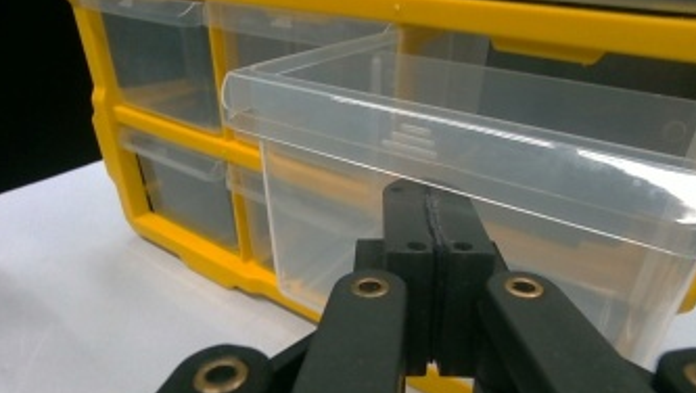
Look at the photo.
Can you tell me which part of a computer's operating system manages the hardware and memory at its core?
The kernel
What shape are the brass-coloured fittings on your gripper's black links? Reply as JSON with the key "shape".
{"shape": "round"}
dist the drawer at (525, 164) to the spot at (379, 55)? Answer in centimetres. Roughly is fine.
13 centimeters
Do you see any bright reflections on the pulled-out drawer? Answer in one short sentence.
Yes, light glares brightly off its rim, mostly towards the right.
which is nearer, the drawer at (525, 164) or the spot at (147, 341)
The drawer at (525, 164)
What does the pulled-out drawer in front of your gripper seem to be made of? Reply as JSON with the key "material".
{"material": "clear plastic"}
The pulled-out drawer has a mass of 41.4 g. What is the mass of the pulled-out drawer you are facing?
41.4 g
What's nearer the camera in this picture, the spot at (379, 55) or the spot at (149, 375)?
The spot at (379, 55)
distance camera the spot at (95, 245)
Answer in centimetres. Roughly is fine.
40 centimeters
